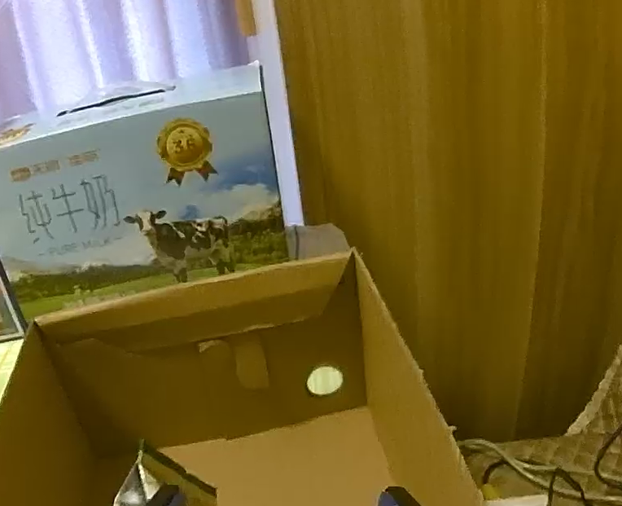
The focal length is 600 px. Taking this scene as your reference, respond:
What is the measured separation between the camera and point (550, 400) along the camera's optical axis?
0.912 m

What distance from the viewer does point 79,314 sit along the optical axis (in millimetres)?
359

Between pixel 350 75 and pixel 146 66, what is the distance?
87.6 centimetres

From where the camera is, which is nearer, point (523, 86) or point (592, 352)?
point (523, 86)

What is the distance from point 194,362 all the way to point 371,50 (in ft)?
1.314

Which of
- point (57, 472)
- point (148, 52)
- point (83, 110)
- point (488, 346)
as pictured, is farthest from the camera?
point (148, 52)

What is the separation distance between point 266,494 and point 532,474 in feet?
1.622

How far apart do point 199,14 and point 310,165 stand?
2.705 ft

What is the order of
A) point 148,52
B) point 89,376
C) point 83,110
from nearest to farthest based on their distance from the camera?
point 89,376
point 83,110
point 148,52

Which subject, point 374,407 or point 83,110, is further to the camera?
point 83,110

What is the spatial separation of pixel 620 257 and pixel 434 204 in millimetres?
313

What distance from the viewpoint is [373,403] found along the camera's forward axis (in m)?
0.413

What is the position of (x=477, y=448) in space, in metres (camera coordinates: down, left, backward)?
(0.269, -0.239, -0.810)

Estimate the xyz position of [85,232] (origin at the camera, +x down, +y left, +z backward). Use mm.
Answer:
(-23, 202, -528)

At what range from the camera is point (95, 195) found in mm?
513

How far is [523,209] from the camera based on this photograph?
74.3 cm

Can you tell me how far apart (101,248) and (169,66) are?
3.106 ft

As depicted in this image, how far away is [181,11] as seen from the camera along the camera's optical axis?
1.310 meters

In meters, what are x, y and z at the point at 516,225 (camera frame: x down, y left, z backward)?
(-0.041, -0.262, -0.752)

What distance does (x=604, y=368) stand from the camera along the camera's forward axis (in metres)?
0.894

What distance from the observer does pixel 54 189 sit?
50.6cm

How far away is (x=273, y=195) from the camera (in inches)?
20.96
